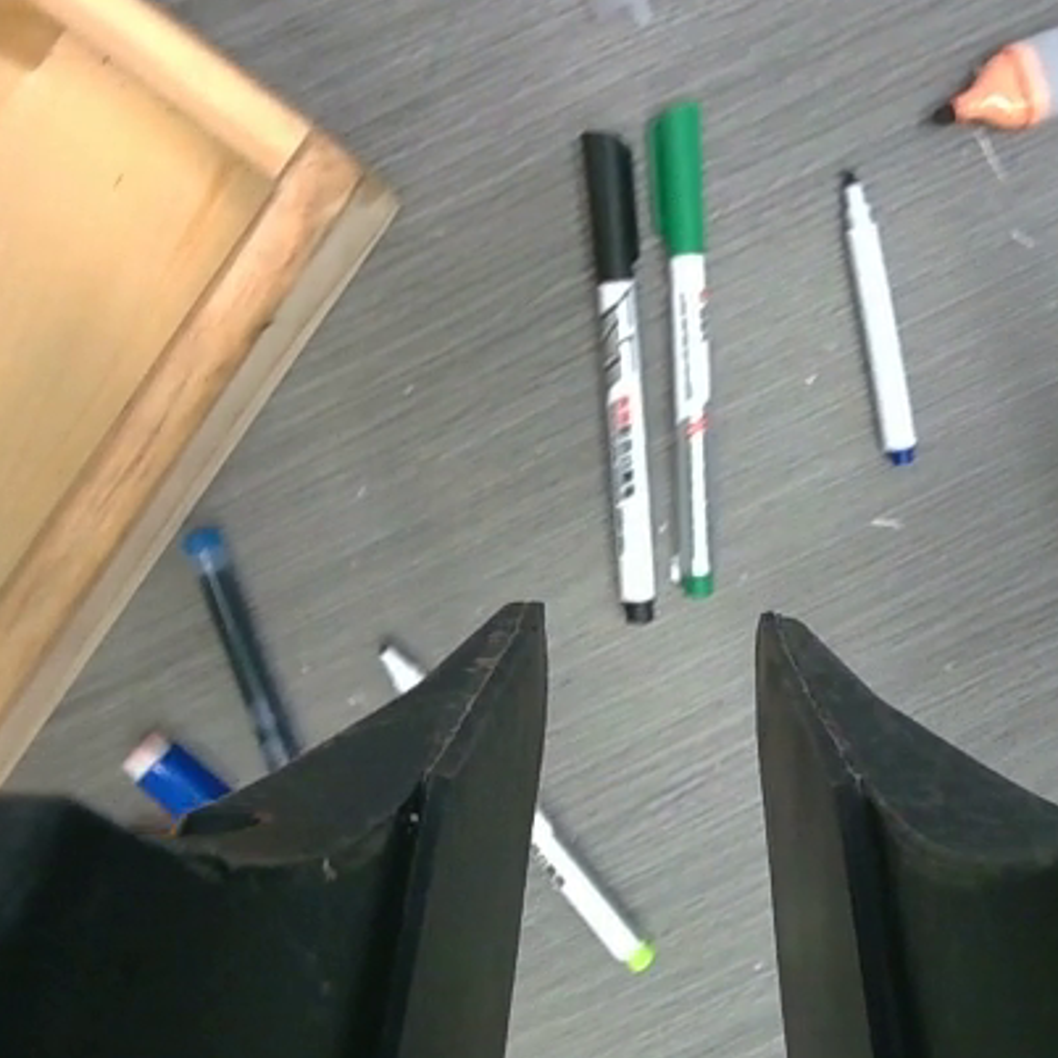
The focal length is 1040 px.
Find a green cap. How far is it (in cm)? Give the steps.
Pixel: (675, 132)
Edges: (674, 107), (679, 254)
Size in the image = sqrt((679 - 674)^2 + (254 - 107)^2) = 147 px
Real size ≈ 4.0 cm
Distance from the camera = focal length * real size / size in the image = 1040 * 4.0 / 147 = 28.3 cm
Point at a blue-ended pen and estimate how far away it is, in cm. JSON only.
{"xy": [225, 598], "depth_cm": 29.7}
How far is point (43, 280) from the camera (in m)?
0.28
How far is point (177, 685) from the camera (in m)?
0.30
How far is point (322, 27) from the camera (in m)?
0.28
